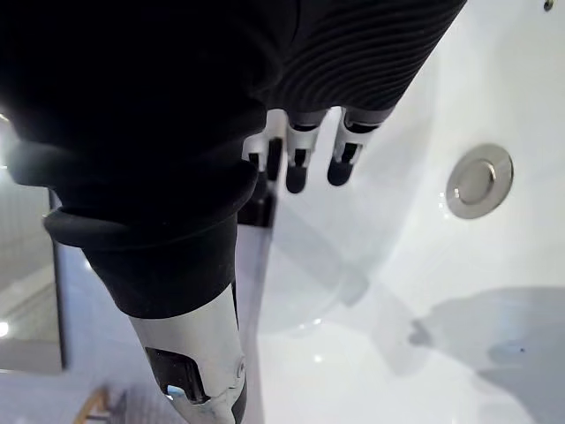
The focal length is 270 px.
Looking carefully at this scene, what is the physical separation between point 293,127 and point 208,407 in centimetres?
11.7

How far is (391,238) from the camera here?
0.842 feet

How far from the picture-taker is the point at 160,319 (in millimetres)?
62

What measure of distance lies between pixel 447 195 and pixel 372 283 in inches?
4.12

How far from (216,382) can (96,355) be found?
482 mm

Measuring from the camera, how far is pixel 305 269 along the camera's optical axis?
0.983ft

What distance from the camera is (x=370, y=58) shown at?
6.6 centimetres

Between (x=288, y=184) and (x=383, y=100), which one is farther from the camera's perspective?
(x=288, y=184)

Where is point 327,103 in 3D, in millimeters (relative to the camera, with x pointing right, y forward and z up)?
(16, 84, 37)

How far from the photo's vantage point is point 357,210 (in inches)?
10.89

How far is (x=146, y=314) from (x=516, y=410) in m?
0.173

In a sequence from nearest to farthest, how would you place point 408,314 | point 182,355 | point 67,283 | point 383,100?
1. point 182,355
2. point 383,100
3. point 408,314
4. point 67,283

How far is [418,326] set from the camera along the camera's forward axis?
208 mm

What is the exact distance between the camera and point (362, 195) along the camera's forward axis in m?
0.273

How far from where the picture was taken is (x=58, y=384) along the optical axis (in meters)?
0.437

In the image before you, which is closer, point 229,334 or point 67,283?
point 229,334

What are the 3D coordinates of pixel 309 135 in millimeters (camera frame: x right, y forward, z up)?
(17, 139, 45)
